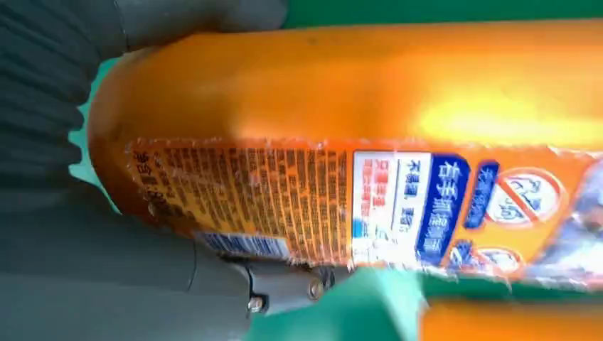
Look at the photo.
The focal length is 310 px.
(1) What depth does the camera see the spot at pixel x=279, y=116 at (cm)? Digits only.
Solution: 7.6
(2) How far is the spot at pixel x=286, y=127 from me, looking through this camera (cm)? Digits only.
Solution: 7.5
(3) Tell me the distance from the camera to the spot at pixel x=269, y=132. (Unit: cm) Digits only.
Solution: 7.7
